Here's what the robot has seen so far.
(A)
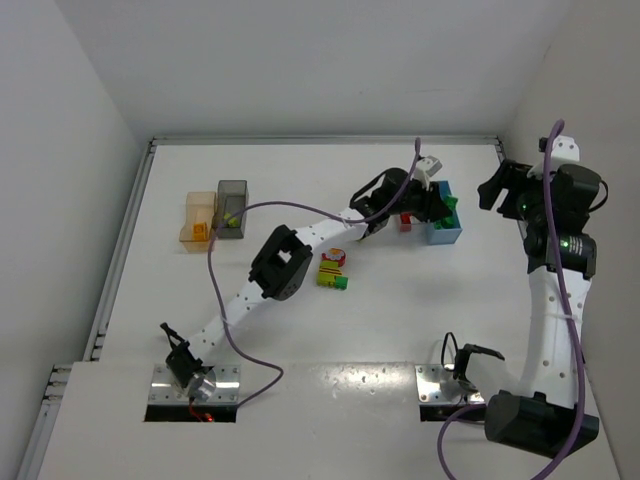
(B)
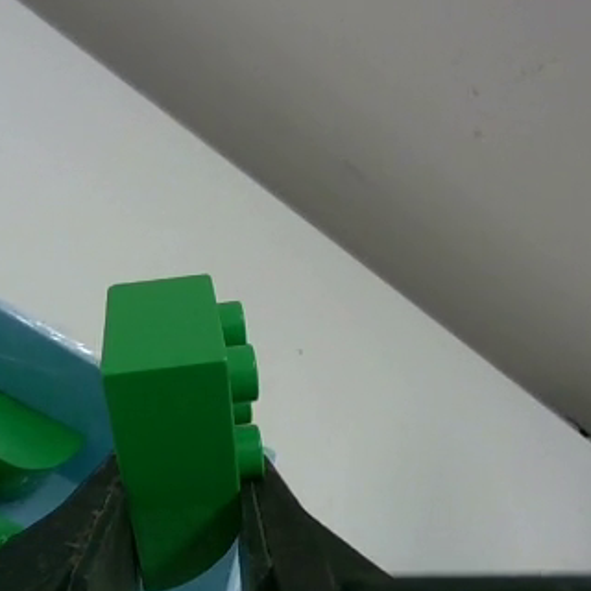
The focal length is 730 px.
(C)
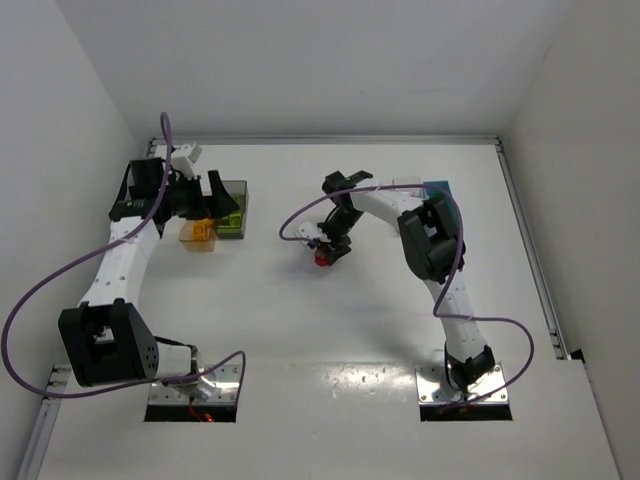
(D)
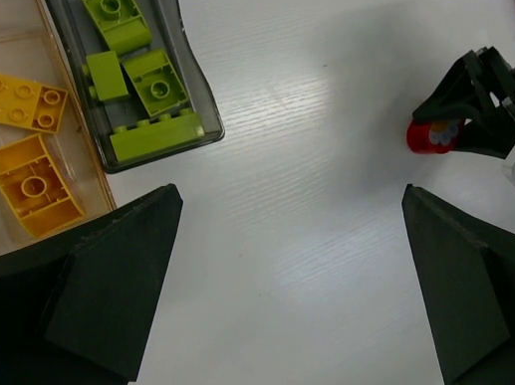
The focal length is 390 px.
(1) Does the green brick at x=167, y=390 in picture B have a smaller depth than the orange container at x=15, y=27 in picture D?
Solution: yes
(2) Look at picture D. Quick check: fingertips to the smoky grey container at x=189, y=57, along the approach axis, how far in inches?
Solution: 6.0 inches
